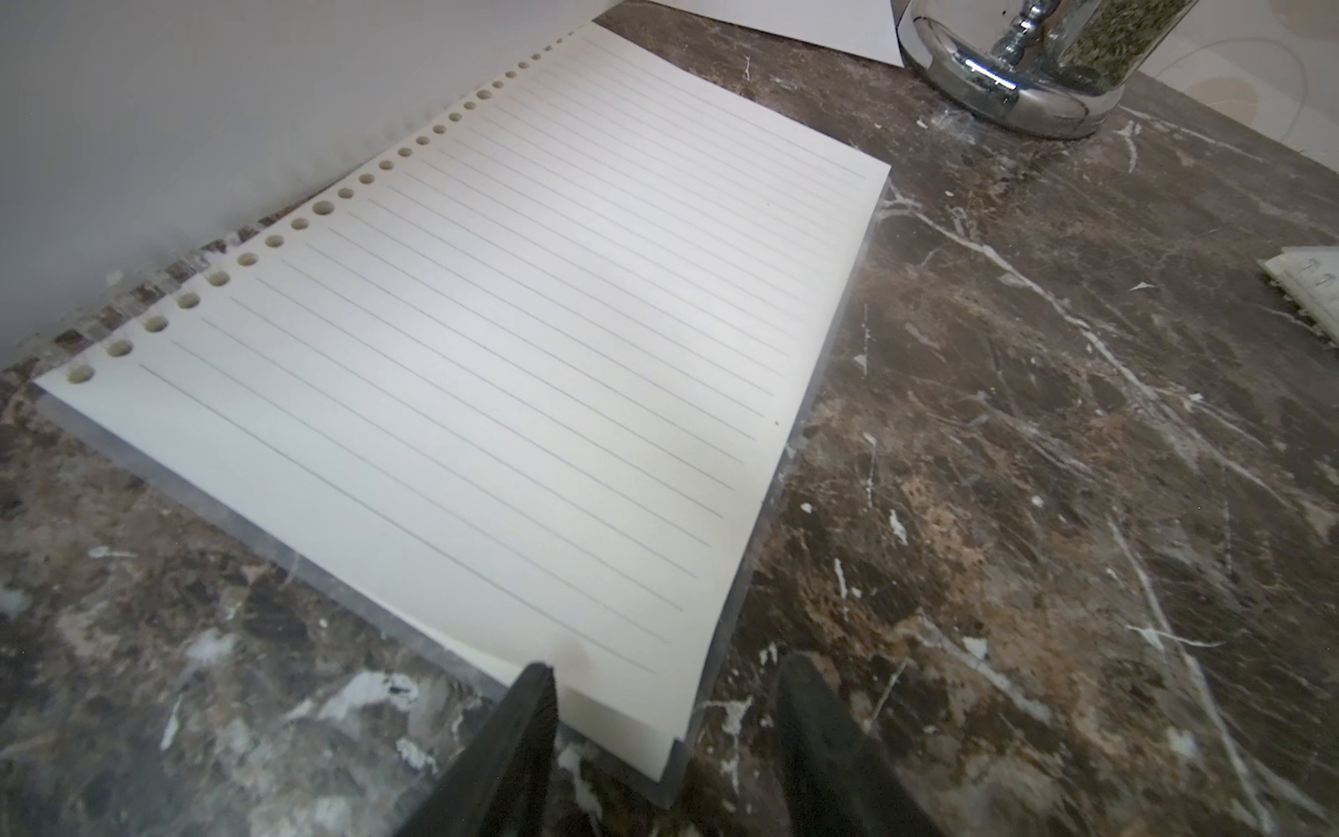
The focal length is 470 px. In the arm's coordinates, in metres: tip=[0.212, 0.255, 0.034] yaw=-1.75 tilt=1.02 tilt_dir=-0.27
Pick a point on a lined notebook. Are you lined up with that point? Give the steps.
Lined notebook: at (481, 381)
Where the gripper would land if lowered straight down: (656, 689)
Gap right in the image ≈ -0.055 m
Gap up in the image ≈ 0.074 m
Image right, in the arm's axes = (cos(yaw), sin(yaw)) = (cos(-1.75), sin(-1.75)) = (-0.178, -0.984)
Image up, in the arm's axes = (-sin(yaw), cos(yaw)) = (0.984, -0.178)
Move = gap right * image right + gap up * image up = -0.055 * (-0.178, -0.984) + 0.074 * (0.984, -0.178) = (0.083, 0.041) m
New position = tip + move = (0.212, 0.255) + (0.083, 0.041) = (0.295, 0.296) m
Length of the move = sqrt(0.083^2 + 0.041^2) = 0.093 m
Lined up (within 0.02 m)? 0.093 >= 0.02, so no
